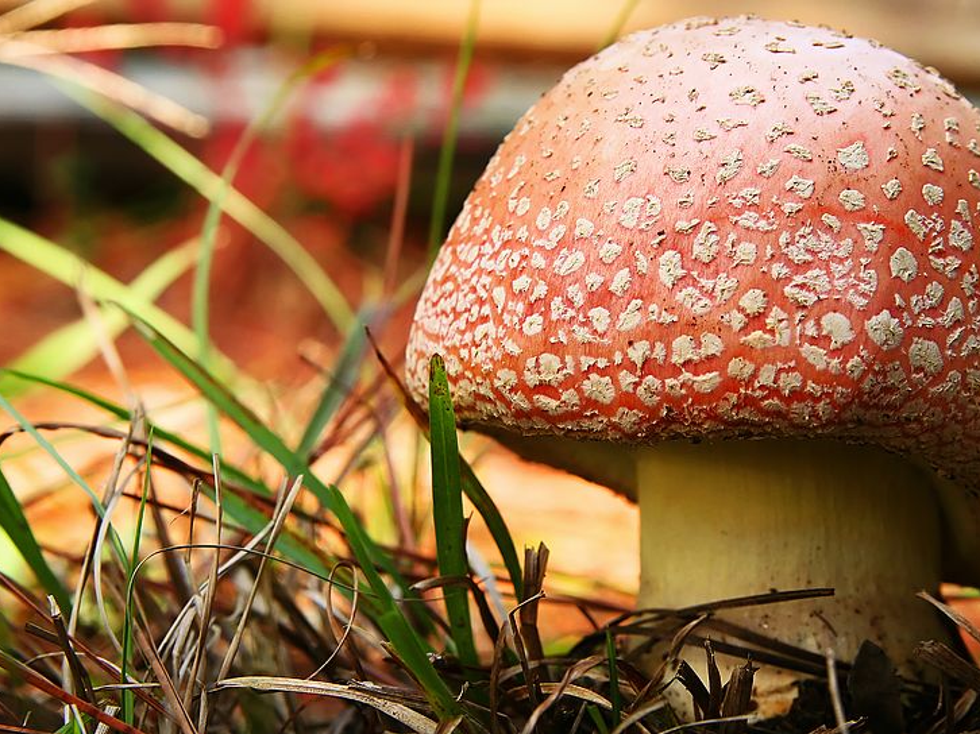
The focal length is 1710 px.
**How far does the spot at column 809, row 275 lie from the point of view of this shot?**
7.6in

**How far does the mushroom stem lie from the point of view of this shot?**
8.7in

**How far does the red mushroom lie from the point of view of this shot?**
7.5in

